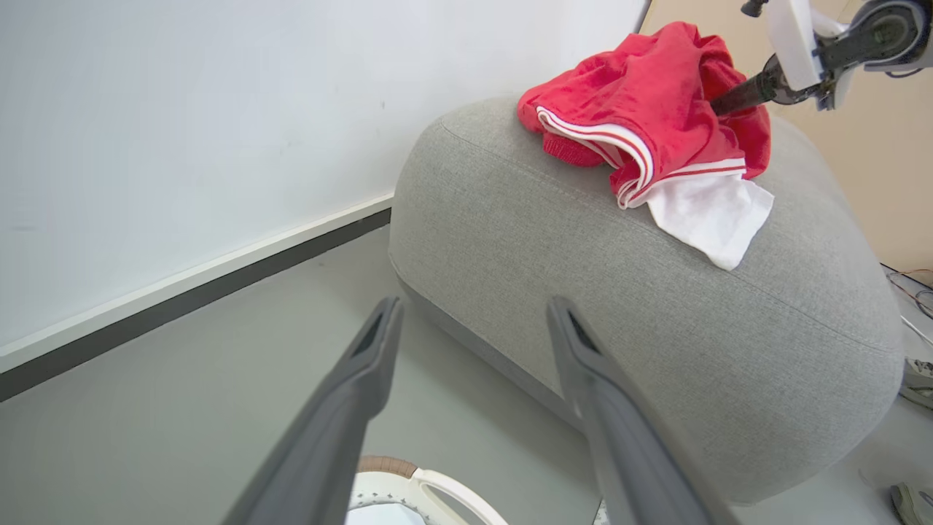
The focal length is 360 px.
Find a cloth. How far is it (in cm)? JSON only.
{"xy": [620, 114], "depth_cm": 28.3}
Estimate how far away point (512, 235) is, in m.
0.376
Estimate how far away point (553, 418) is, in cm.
52.7
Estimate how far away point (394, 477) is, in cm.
29.5
